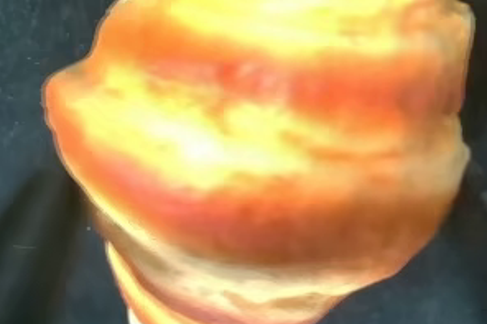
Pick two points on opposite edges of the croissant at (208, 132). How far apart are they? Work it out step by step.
Real size ≈ 7.4 cm
Endpoints: (53, 132), (461, 132)
Apparent size = 461 - 53 = 408 px
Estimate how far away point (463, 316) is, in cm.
16.3
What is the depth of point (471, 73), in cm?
11.5
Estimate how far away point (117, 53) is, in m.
0.090
